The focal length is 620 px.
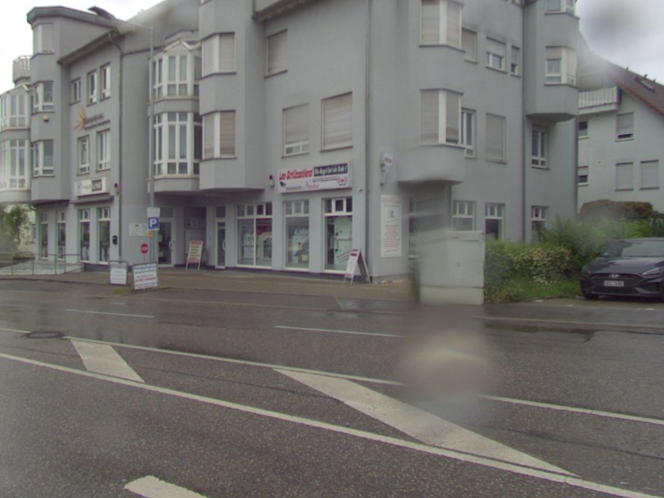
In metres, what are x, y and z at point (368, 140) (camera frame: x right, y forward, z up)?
(1.06, 19.14, 3.23)

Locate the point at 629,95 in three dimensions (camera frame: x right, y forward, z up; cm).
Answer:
(1629, 3647, 831)

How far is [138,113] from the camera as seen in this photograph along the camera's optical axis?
2462 centimetres

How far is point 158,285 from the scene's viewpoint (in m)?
18.6

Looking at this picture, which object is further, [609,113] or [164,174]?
[609,113]

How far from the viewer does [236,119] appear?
2209 cm

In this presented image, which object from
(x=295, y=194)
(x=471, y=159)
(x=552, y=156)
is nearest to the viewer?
(x=295, y=194)

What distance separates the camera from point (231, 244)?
79.9 feet

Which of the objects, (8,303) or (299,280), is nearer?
(8,303)

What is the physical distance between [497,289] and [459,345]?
1532 mm

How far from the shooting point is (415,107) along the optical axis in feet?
64.2

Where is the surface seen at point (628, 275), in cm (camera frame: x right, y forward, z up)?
(626, 1418, -54)

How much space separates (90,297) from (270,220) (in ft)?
23.8

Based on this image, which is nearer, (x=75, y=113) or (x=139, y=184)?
(x=139, y=184)

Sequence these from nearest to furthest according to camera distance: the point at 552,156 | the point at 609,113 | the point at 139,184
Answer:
the point at 139,184
the point at 552,156
the point at 609,113

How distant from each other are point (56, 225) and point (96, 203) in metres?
5.77

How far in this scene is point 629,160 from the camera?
37025mm

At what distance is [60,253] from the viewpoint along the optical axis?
96.5ft

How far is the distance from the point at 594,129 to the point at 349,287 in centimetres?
2545

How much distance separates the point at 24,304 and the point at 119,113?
10.5 metres

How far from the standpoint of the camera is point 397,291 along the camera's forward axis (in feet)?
59.6

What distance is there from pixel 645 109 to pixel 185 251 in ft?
87.2

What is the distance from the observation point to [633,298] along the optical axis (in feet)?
46.6
